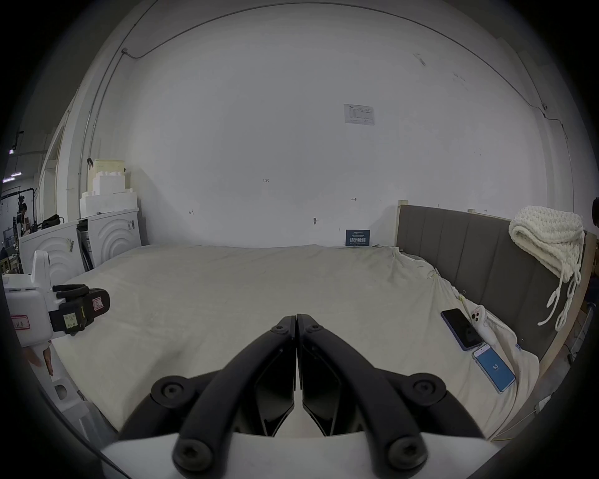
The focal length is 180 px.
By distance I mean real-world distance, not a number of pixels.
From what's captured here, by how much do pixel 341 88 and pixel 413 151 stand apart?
2.341 ft

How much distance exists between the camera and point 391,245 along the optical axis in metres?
1.217

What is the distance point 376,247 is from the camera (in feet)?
3.648

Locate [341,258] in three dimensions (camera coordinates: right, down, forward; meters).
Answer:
(0.223, 0.101, 0.930)

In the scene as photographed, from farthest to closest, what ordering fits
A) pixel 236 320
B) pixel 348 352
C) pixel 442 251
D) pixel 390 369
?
1. pixel 442 251
2. pixel 236 320
3. pixel 390 369
4. pixel 348 352

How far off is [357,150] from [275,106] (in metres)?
0.672

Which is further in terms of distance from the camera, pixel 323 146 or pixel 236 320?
pixel 323 146

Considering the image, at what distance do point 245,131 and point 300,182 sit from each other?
568 mm

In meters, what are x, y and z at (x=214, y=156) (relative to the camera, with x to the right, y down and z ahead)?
(-0.643, -0.629, 1.146)

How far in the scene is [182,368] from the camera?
26.1 centimetres

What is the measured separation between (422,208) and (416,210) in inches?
2.16

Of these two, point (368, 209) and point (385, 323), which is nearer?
point (385, 323)

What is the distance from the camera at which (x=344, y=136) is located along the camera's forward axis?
1.071 metres

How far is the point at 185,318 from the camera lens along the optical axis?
1.378 ft

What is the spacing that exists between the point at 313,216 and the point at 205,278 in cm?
79.9

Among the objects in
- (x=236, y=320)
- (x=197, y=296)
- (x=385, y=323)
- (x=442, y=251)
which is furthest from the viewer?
(x=442, y=251)

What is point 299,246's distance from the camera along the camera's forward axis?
120.6 centimetres

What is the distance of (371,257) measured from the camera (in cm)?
91.3

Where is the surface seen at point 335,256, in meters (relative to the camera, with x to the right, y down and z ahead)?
(0.201, 0.093, 0.970)

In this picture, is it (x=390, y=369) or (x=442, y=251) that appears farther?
(x=442, y=251)

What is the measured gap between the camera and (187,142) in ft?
3.677

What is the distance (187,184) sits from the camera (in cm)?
120.4

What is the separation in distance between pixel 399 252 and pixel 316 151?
83.2cm
